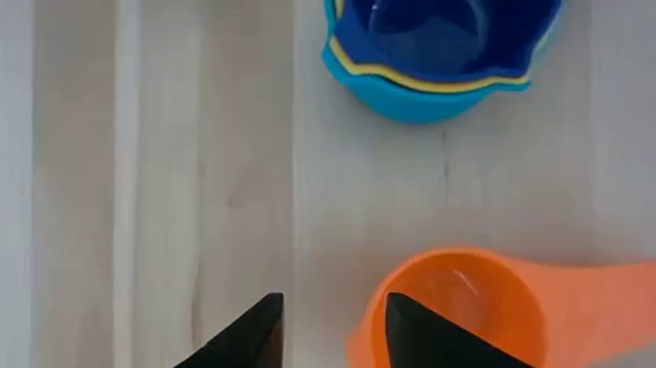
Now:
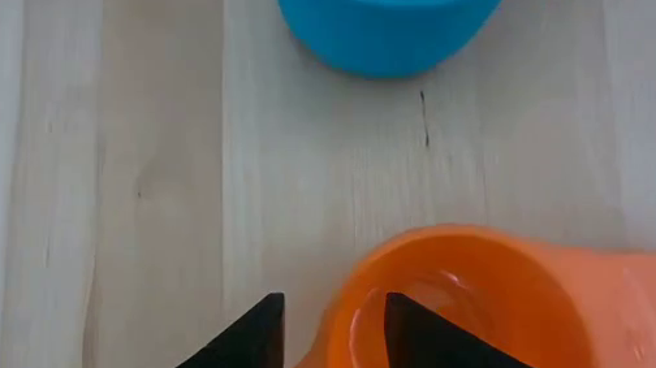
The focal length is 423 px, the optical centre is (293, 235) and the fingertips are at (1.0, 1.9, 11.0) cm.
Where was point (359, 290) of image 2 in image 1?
[390, 287]
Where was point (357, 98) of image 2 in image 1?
[394, 137]
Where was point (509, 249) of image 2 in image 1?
[498, 264]
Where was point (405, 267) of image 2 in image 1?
[426, 269]
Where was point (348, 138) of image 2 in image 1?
[386, 169]
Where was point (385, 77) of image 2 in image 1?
[416, 124]
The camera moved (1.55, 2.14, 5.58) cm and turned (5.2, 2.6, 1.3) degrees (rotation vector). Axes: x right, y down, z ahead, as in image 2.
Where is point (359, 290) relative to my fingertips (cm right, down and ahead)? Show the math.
In image 1: (390, 287)
Lens distortion: small
Without the rotation = (390, 287) rotated by (-5.2, -2.6, -1.3) degrees = (373, 324)
Shift in y = 324 - 290 = 34 px
Pixels from centre = 324 - 235 = 89 px
Depth = (focal length · move down - pixels from centre · move ahead) / shift = (423 · 2.14 - 89 · 5.58) / 34 = (905.22 - 496.62) / 34 = 408.6 / 34 = 12.0 cm
Right of the camera = (x - centre x) · depth / focal length = (359 - 293) · 12.0 / 423 = 1.9 cm
Down from the camera = (y - centre y) · depth / focal length = (290 - 235) · 12.0 / 423 = 1.6 cm
From the fingertips = (right, down, depth) - fingertips = (1.9, 1.6, 12.0) - (1.0, 1.9, 11.0) = (0.9, -0.3, 1.0) cm
Between the fingers? maybe
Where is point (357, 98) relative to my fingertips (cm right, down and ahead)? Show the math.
In image 1: (394, 137)
Lens distortion: small
Without the rotation = (394, 137) rotated by (-5.2, -2.6, -1.3) degrees = (371, 175)
Shift in y = 175 - 98 = 77 px
Pixels from centre = 175 - 235 = -60 px
Depth = (focal length · move down - pixels from centre · move ahead) / shift = (423 · 2.14 - (-60) · 5.58) / 77 = (905.22 - (-334.8)) / 77 = 1240.02 / 77 = 16.1 cm
Right of the camera = (x - centre x) · depth / focal length = (357 - 293) · 16.1 / 423 = 2.4 cm
Down from the camera = (y - centre y) · depth / focal length = (98 - 235) · 16.1 / 423 = -5.2 cm
From the fingertips = (right, down, depth) - fingertips = (2.4, -5.2, 16.1) - (1.0, 1.9, 11.0) = (1.4, -7.1, 5.1) cm
Between the fingers? no
